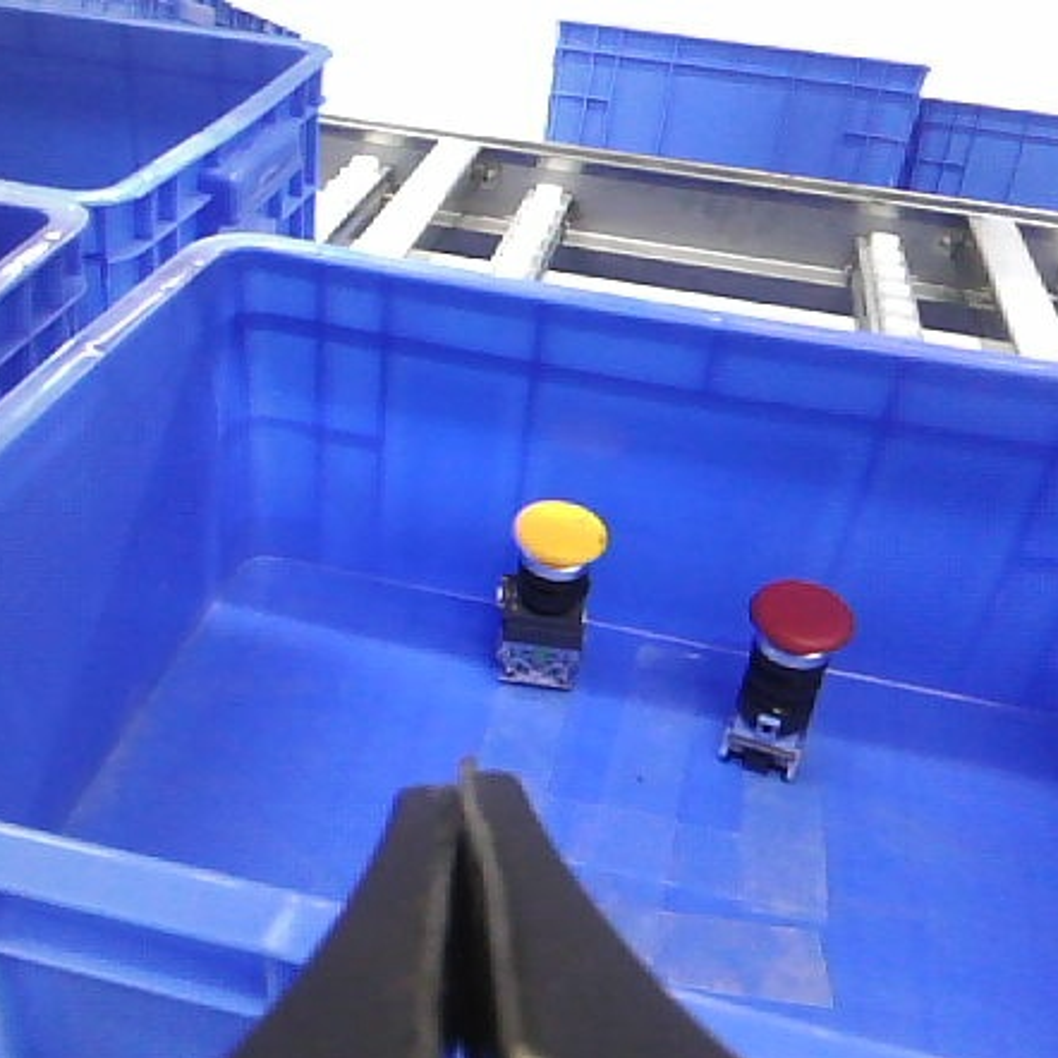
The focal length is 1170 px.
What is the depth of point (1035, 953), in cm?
40.0
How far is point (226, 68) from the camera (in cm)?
71.6
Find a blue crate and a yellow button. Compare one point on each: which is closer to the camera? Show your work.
Blue crate: pixel (805, 113), depth ~ 111.3 cm
Yellow button: pixel (558, 532), depth ~ 45.5 cm
Comparison: 45.5 < 111.3
Closer: yellow button
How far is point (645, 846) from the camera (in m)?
0.43
